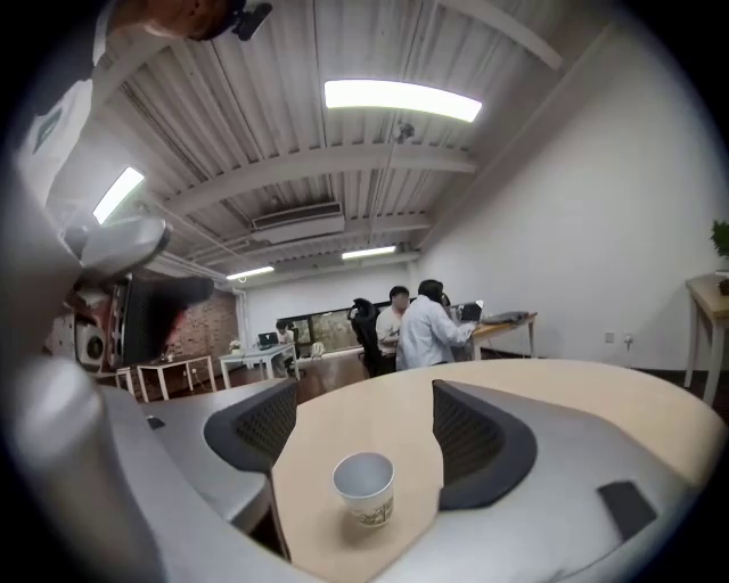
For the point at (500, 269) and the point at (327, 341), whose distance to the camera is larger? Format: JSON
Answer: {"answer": "point at (327, 341)"}
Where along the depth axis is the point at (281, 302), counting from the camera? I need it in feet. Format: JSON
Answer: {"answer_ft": 15.5}
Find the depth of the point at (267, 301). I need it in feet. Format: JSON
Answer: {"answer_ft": 15.3}
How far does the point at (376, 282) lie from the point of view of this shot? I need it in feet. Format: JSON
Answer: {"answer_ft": 16.4}
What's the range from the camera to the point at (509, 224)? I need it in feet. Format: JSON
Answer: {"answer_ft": 5.7}
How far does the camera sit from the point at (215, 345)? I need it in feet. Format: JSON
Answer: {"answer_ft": 11.5}
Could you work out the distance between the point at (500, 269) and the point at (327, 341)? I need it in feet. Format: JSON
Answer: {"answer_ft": 14.7}
